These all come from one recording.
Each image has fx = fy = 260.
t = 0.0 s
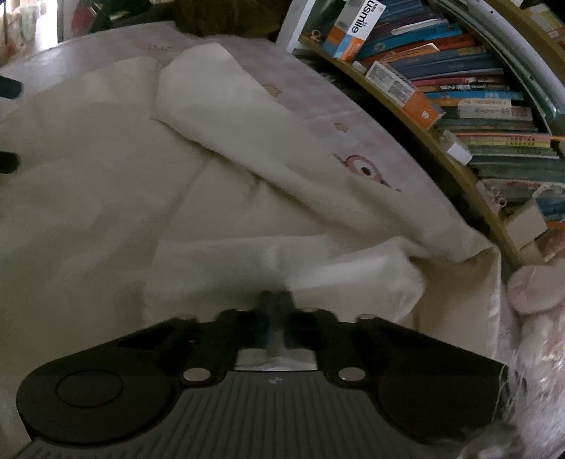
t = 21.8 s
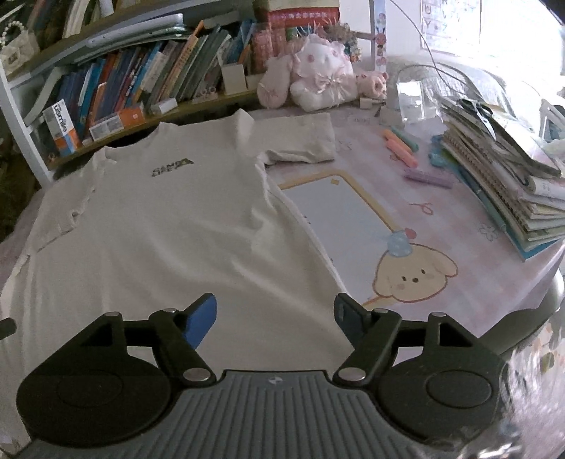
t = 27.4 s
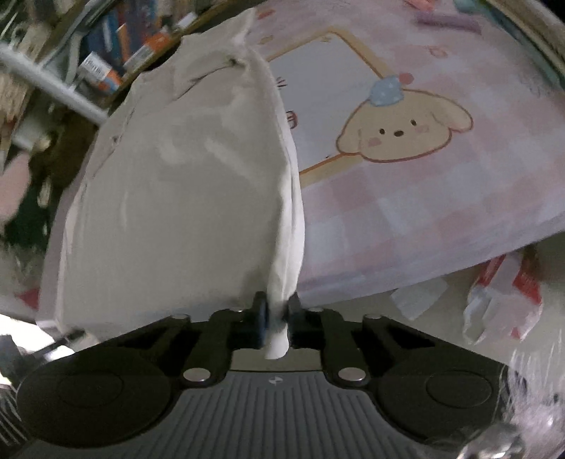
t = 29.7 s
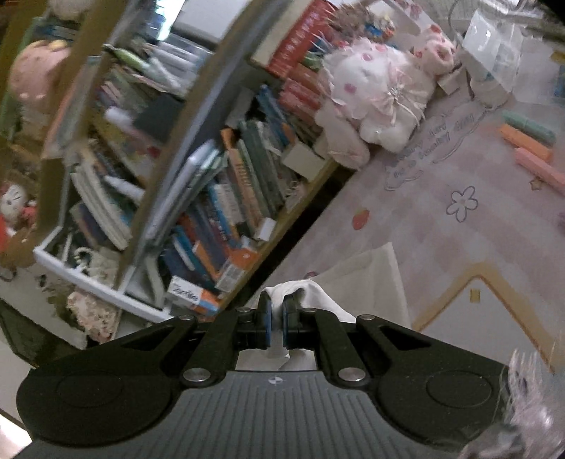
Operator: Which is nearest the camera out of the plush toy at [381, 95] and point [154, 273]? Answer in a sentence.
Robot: Pretty sure it's the plush toy at [381, 95].
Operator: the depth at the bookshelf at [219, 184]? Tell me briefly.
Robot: Depth: 580 millimeters.
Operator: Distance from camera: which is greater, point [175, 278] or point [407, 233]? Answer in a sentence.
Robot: Point [175, 278] is further.
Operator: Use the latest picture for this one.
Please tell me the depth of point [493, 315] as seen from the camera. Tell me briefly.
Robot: Maybe 153 millimeters.
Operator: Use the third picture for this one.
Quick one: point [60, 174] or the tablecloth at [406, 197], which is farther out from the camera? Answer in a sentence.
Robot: That's point [60, 174].
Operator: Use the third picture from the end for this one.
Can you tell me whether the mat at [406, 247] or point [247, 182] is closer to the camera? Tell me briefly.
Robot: Looks like the mat at [406, 247].
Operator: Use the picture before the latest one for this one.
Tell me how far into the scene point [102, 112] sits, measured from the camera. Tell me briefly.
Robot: Close to 610 millimeters.
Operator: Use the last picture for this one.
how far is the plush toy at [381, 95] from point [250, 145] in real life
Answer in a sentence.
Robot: My estimate is 290 millimeters.
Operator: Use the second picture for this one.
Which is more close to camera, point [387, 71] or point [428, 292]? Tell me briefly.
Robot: Point [428, 292], I think.
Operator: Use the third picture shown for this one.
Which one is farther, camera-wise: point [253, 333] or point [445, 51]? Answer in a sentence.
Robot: Point [445, 51] is further.
